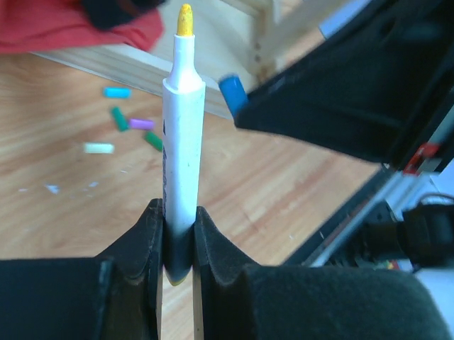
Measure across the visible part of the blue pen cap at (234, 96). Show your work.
Real size ≈ 1.9 cm
Endpoints: (226, 77), (240, 107)
Apparent size = sqrt((240 - 226)^2 + (107 - 77)^2) = 33 px
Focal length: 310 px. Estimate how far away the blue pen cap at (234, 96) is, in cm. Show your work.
Depth = focal length * real size / apparent size = 310 * 1.9 / 33 = 17.8 cm
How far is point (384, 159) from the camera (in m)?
0.151
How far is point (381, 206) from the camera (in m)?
0.553
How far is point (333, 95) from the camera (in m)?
0.149
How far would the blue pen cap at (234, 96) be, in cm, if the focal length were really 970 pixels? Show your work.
Depth = focal length * real size / apparent size = 970 * 1.9 / 33 = 55.8 cm
